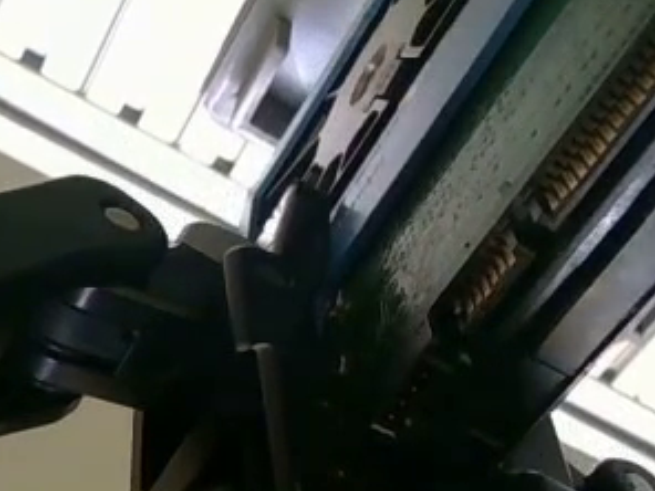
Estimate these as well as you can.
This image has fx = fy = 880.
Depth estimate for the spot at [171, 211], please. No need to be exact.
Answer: 36 centimeters.
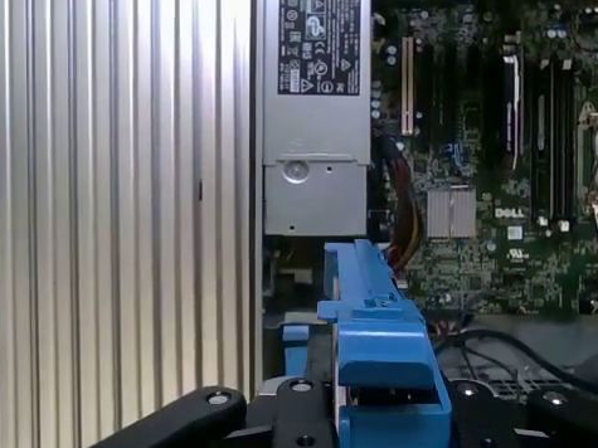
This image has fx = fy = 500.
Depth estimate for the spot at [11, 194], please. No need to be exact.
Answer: 52 centimeters.
